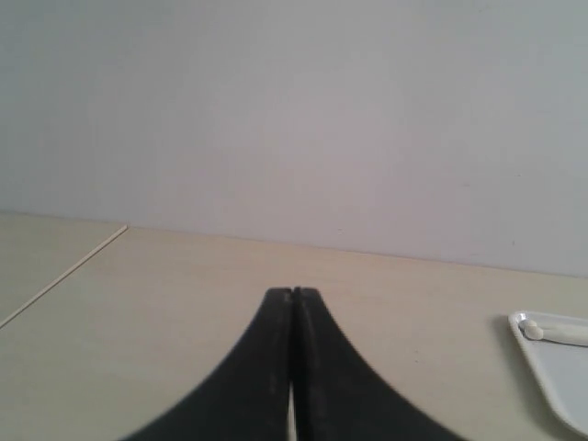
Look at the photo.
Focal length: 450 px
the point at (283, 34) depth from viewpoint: 23.3 inches
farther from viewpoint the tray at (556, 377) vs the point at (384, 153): The point at (384, 153)
